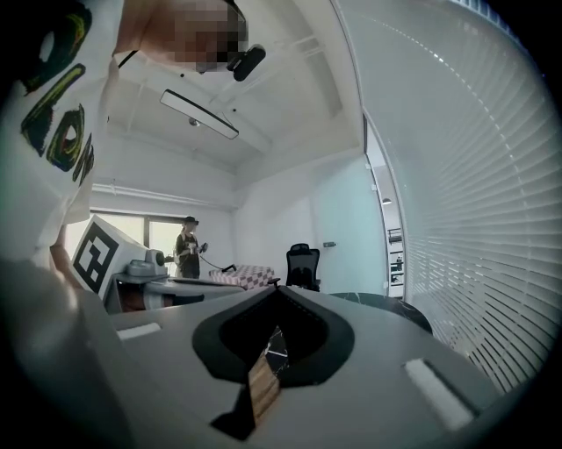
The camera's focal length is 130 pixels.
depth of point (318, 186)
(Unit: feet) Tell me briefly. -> I'd estimate 7.4 feet.
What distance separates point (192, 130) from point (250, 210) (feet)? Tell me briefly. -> Somewhere around 7.0 feet.
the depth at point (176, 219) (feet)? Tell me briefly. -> About 8.1 feet.
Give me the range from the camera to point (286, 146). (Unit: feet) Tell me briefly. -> Somewhere near 8.9 feet.
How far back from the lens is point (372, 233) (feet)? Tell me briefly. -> Approximately 5.7 feet.
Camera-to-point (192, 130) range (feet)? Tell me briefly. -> About 6.7 feet.
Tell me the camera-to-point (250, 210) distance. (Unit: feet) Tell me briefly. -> I'd estimate 10.0 feet.
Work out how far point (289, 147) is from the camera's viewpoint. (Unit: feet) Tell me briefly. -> Around 8.7 feet.
